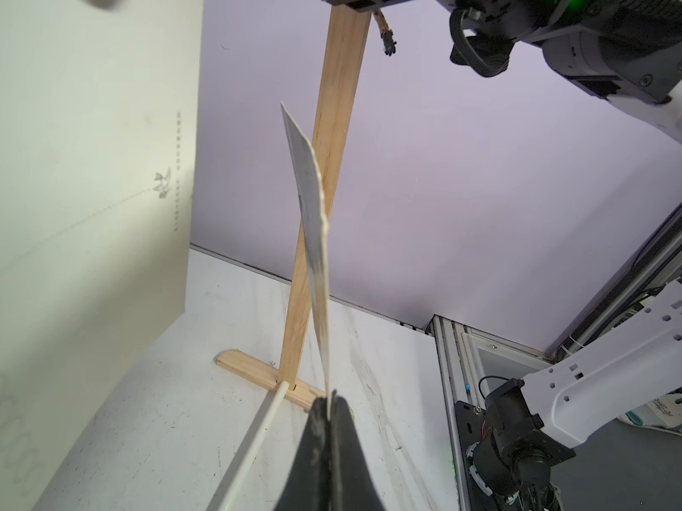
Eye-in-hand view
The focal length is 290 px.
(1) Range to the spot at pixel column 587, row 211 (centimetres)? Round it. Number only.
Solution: 53
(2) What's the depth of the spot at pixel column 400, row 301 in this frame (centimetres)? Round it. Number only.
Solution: 70
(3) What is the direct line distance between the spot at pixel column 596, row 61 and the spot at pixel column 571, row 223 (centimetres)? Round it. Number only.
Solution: 47
